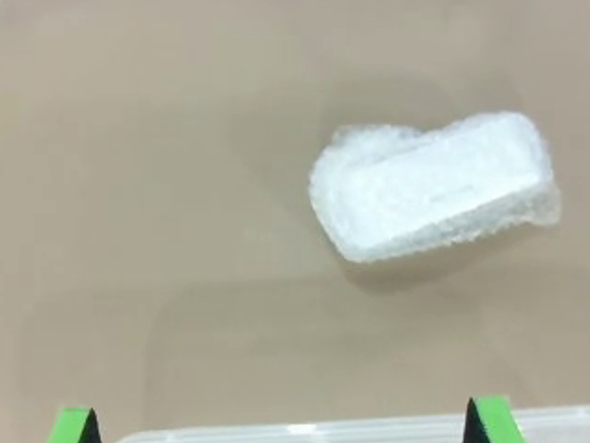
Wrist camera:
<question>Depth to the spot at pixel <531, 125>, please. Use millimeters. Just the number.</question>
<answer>425</answer>
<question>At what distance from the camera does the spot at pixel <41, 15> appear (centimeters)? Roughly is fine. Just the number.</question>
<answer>59</answer>
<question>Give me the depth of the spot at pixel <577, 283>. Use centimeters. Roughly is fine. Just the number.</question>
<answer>46</answer>
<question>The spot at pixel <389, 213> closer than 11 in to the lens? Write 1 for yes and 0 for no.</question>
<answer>0</answer>
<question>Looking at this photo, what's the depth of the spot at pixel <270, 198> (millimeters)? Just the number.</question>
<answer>509</answer>
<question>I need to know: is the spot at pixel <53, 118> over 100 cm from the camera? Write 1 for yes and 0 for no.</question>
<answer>0</answer>
